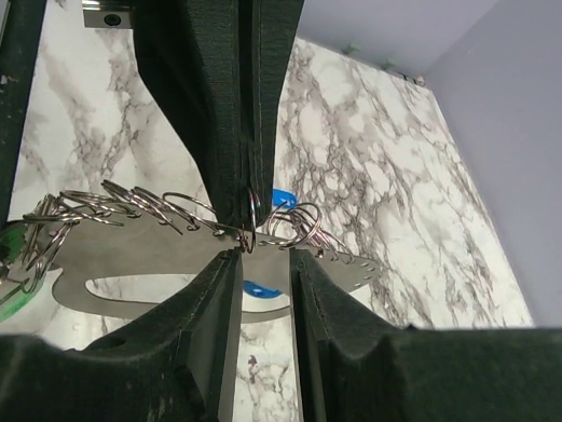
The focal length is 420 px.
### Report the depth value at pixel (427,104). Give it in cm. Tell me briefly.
Pixel (427,104) lies at roughly 83.8 cm from the camera.

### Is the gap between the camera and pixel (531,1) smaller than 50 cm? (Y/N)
N.

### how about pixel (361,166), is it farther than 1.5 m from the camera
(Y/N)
N.

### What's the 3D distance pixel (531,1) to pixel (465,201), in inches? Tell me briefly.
The direct distance between pixel (531,1) and pixel (465,201) works out to 14.5 in.

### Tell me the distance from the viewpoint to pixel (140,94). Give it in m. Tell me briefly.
Relative to the camera, pixel (140,94) sits at a depth of 0.474 m.

